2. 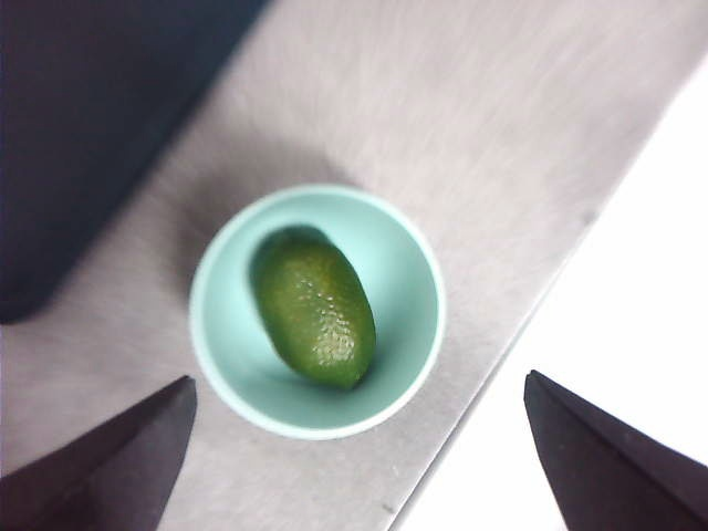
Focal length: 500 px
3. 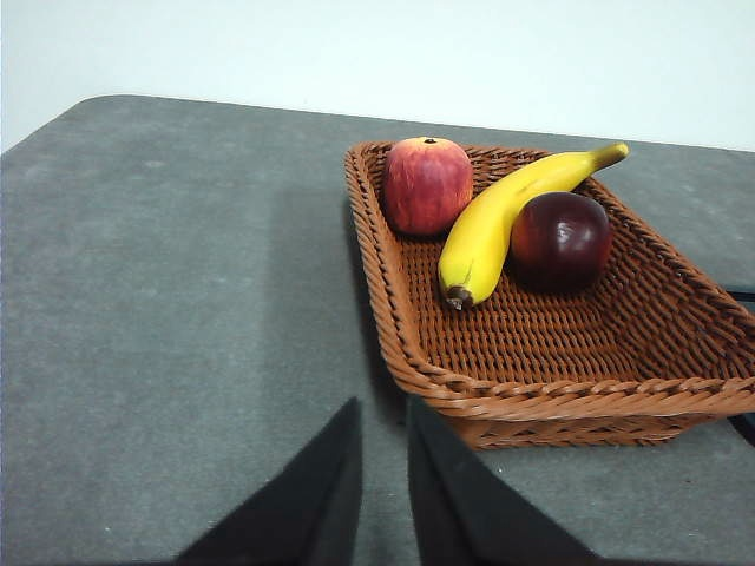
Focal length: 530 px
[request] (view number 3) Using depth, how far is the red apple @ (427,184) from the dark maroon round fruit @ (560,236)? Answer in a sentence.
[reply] My estimate is 0.099 m.
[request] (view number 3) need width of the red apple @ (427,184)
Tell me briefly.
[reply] The red apple @ (427,184): about 0.066 m.
